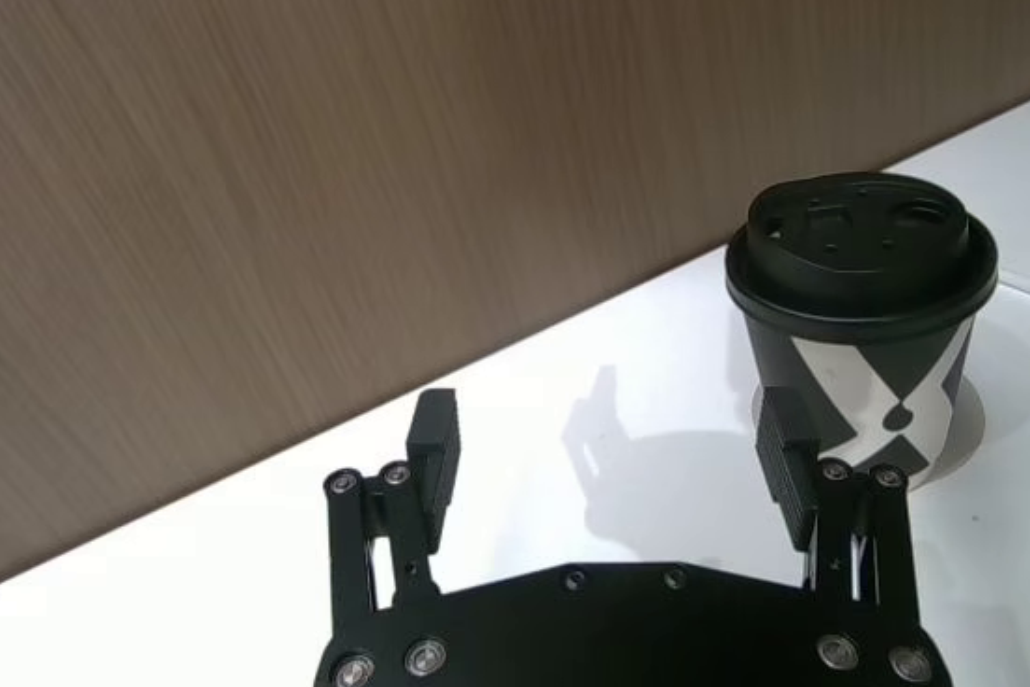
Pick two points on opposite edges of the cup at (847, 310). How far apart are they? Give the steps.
Physical size: about 8.4 cm
Endpoints: (726, 271), (968, 349)
Size in pixels = sqrt((968 - 726)^2 + (349 - 271)^2) = 254 px
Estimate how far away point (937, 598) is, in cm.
22.9
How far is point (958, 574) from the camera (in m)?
0.235
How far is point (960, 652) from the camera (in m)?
0.214
